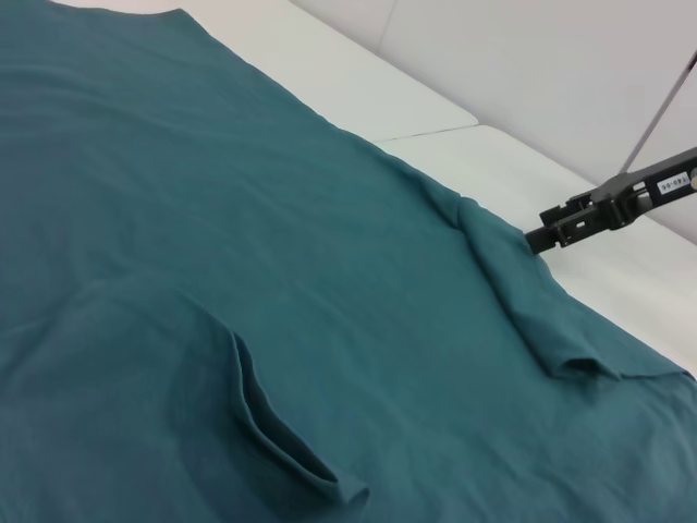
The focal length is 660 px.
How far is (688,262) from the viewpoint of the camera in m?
0.689

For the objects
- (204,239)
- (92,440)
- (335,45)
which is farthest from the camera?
(335,45)

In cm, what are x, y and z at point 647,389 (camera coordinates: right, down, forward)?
(20.5, 8.3, 44.8)

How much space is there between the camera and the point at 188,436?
286 millimetres

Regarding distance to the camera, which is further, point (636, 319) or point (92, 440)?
point (636, 319)

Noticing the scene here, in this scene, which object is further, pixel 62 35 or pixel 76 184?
pixel 62 35

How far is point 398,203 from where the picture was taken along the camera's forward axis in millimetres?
560

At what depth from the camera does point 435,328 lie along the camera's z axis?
42.7 centimetres

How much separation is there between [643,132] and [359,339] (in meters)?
0.517

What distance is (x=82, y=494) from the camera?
0.826 ft

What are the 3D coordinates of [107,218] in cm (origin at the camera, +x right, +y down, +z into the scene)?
(-14.1, -2.8, 40.4)

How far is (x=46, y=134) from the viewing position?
0.461 m

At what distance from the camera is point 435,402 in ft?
1.205

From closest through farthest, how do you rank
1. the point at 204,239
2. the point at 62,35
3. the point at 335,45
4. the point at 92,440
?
the point at 92,440 < the point at 204,239 < the point at 62,35 < the point at 335,45

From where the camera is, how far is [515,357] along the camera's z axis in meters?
0.431

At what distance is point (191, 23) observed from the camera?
29.74 inches

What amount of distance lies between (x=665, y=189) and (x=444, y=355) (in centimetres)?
20.3

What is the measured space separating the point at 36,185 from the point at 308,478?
25.8 cm

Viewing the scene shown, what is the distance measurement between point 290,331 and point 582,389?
7.62 inches

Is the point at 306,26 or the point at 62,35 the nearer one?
the point at 62,35

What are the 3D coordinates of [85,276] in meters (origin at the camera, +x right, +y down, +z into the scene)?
(-0.136, 0.006, 0.355)

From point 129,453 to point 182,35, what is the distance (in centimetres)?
55.9

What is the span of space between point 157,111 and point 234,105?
0.288 ft
